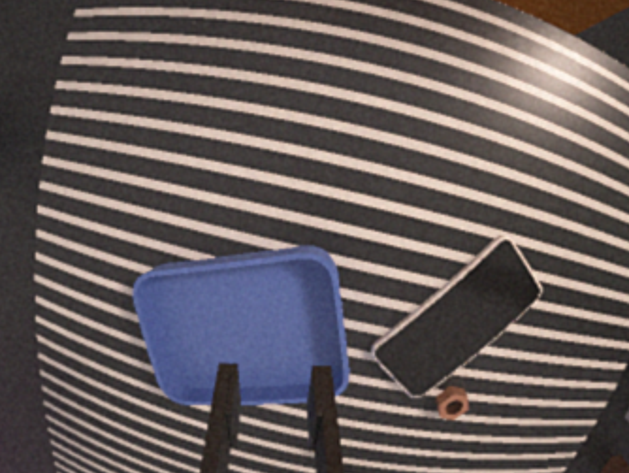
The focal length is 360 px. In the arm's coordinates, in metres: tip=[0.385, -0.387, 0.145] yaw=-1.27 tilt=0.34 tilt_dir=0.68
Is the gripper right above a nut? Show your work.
Nut: at (456, 406)
Going straight down, the gripper lands at: (307, 255)
Error right in the picture ≈ 0.139 m
Error up in the picture ≈ -0.136 m
Picture right, in the arm's axes = (cos(yaw), sin(yaw)) = (cos(-1.27), sin(-1.27)) = (0.296, -0.955)
Picture up, in the arm's axes = (-sin(yaw), cos(yaw)) = (0.955, 0.296)
Move = error right × picture right + error up × picture up = 0.139 × (0.296, -0.955) + (-0.136) × (0.955, 0.296) = (-0.089, -0.173) m
New position = tip + move = (0.385, -0.387) + (-0.089, -0.173) = (0.296, -0.560) m
Distance to move = √((-0.089)² + (-0.173)²) = 0.195 m
Lined up (within 0.02 m)? 0.195 ≥ 0.02, so no
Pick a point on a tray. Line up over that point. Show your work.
Tray: at (243, 325)
Going straight down, the gripper lands at: (307, 255)
Error right in the picture ≈ -0.049 m
Error up in the picture ≈ -0.066 m
Picture right, in the arm's axes = (cos(yaw), sin(yaw)) = (cos(-1.27), sin(-1.27)) = (0.296, -0.955)
Picture up, in the arm's axes = (-sin(yaw), cos(yaw)) = (0.955, 0.296)
Move = error right × picture right + error up × picture up = -0.049 × (0.296, -0.955) + (-0.066) × (0.955, 0.296) = (-0.078, 0.027) m
New position = tip + move = (0.385, -0.387) + (-0.078, 0.027) = (0.307, -0.360) m
Distance to move = √((-0.078)² + 0.027²) = 0.083 m
Lined up to begin with (within 0.02 m)? 0.083 ≥ 0.02, so no
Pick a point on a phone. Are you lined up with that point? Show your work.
Phone: at (458, 319)
Going straight down, the gripper lands at: (307, 255)
Error right in the picture ≈ 0.119 m
Error up in the picture ≈ -0.051 m
Picture right, in the arm's axes = (cos(yaw), sin(yaw)) = (cos(-1.27), sin(-1.27)) = (0.296, -0.955)
Picture up, in the arm's axes = (-sin(yaw), cos(yaw)) = (0.955, 0.296)
Move = error right × picture right + error up × picture up = 0.119 × (0.296, -0.955) + (-0.051) × (0.955, 0.296) = (-0.013, -0.129) m
New position = tip + move = (0.385, -0.387) + (-0.013, -0.129) = (0.372, -0.516) m
Distance to move = √((-0.013)² + (-0.129)²) = 0.130 m
Lined up (within 0.02 m)? 0.130 ≥ 0.02, so no
